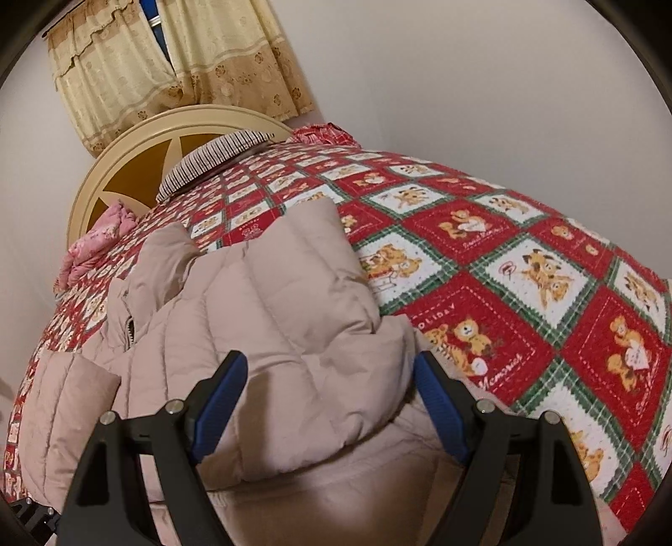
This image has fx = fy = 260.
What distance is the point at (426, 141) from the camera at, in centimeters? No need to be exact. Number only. 126
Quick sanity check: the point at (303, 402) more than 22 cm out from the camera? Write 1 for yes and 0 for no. 0
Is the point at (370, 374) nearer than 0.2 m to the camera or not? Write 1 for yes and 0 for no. 1
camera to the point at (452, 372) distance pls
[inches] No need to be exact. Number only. 5
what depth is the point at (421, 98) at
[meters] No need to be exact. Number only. 1.05
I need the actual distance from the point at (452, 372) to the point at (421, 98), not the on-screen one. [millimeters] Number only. 1489
